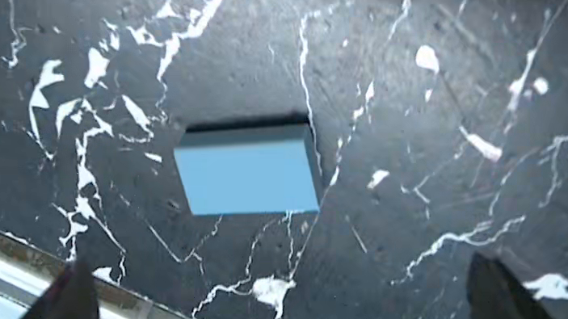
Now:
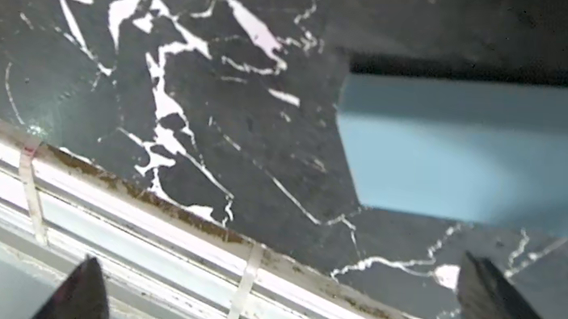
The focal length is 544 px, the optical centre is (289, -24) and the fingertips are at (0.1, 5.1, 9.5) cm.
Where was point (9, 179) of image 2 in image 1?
out of view
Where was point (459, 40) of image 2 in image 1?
[230, 106]
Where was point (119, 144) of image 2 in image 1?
[50, 219]
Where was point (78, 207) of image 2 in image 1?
[9, 297]
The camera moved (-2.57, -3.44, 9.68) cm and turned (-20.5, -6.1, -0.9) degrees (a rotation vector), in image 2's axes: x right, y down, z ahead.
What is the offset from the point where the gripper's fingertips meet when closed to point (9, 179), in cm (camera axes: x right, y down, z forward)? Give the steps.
Same point in image 1: out of view, so can't triangulate
Estimated depth ~ 17.6 cm
Right of the camera ~ -9.1 cm
Down from the camera ~ 6.1 cm
From the fingertips = (right, down, depth) - fingertips = (-9.1, 6.1, 17.6) - (0.1, 5.1, 9.5) = (-9.2, 1.0, 8.1) cm
Between the fingers? no
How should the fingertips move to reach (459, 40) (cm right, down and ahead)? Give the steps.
Same point in image 1: (230, 106)
Lens distortion: small
Without the rotation = (230, 106) rotated by (20.5, 6.1, 0.9) degrees = (289, -92)
Parallax in x = 289 - 459 = -170 px
Pixels from centre = 289 - 289 = 0 px
Depth = (focal length * move right - pixels from centre * move ahead) / parallax = (544 * (-2.57) - 0 * 9.68) / (-170) = (-1398.08 - 0) / (-170) = -1398.08 / (-170) = 8.2 cm
Right of the camera = (x - centre x) * depth / focal length = (459 - 289) * 8.2 / 544 = 2.6 cm
Down from the camera = (y - centre y) * depth / focal length = (40 - (-24)) * 8.2 / 544 = 1.0 cm
From the fingertips = (right, down, depth) - fingertips = (2.6, 1.0, 8.2) - (0.1, 5.1, 9.5) = (2.5, -4.1, -1.3) cm
Between the fingers? no
